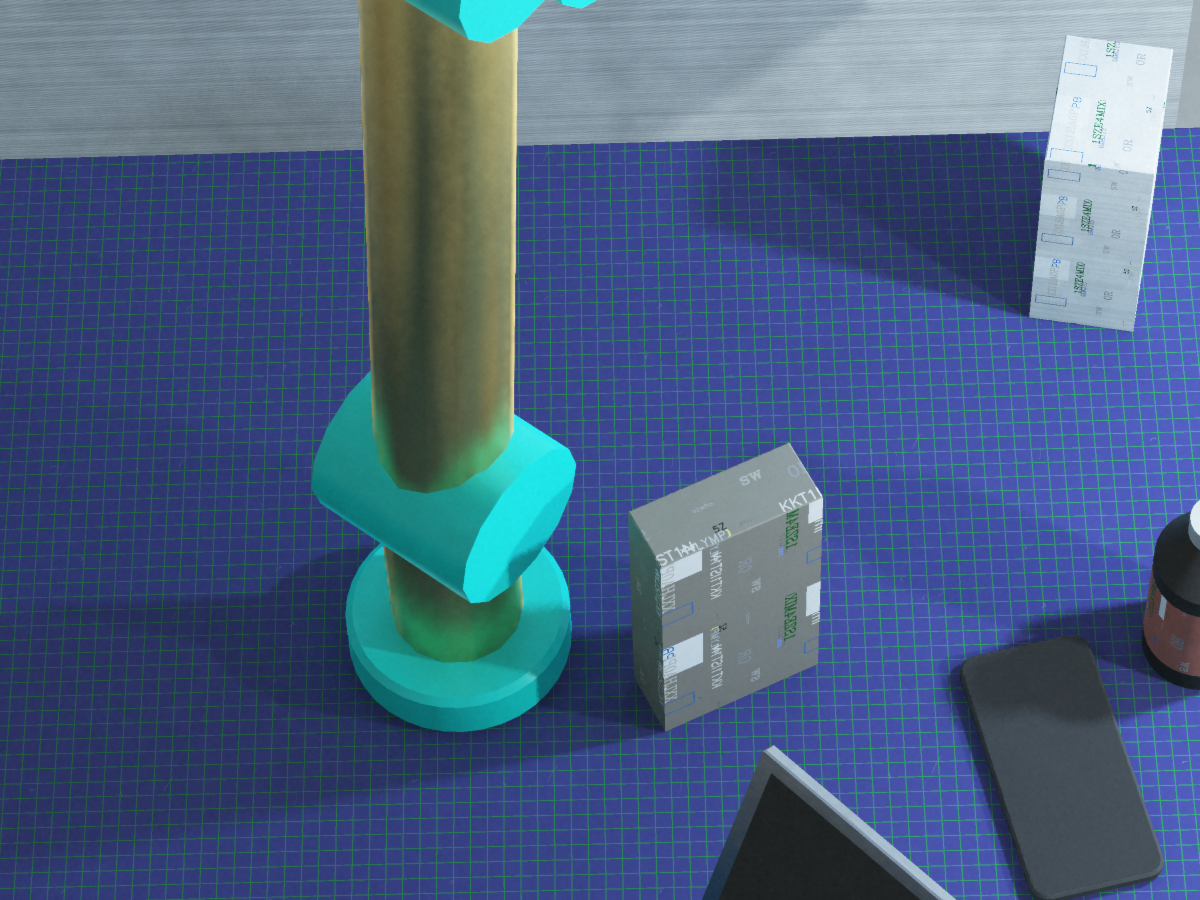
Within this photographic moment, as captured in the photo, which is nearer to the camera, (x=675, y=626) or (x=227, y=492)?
(x=675, y=626)

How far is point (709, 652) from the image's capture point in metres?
2.37

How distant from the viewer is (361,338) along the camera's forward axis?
8.438 feet

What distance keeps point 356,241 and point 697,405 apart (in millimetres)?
234

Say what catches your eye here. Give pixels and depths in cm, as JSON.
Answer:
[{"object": "phone", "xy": [1060, 769], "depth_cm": 239.6}]

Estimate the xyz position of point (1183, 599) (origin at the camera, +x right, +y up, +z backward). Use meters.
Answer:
(0.313, -0.080, -2.357)

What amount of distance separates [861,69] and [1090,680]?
0.74 m

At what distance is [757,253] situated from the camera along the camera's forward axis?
102.26 inches

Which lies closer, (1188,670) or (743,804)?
(743,804)

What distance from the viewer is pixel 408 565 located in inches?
91.98

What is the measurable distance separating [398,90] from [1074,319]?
0.66 m

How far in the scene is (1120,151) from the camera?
7.995ft

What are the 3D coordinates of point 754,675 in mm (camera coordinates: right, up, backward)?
(85, -124, -2420)

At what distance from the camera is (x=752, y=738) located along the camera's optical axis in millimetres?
2421

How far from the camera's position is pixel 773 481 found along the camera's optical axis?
90.66 inches

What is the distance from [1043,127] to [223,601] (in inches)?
34.45

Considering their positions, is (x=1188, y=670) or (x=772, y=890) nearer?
(x=772, y=890)

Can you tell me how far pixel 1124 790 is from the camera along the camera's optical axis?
2388mm
